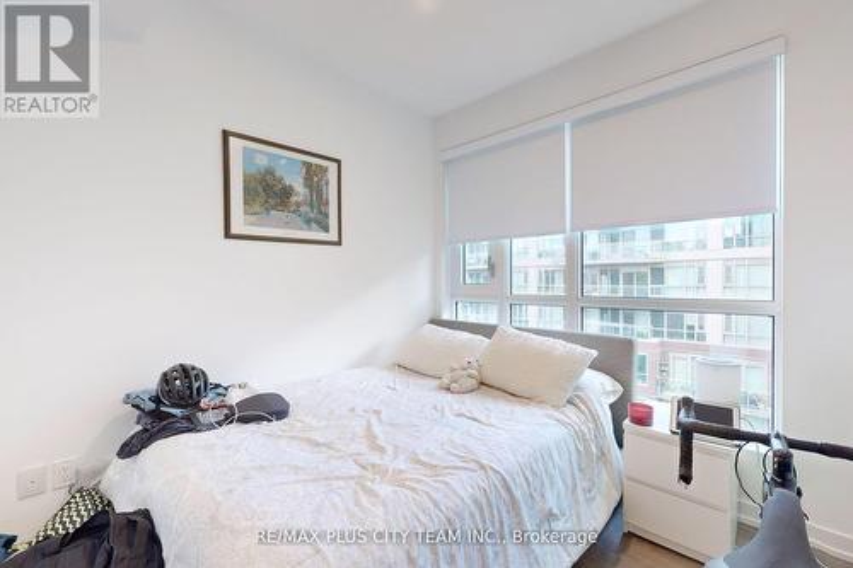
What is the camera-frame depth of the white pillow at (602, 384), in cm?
215.8
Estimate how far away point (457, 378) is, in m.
2.273
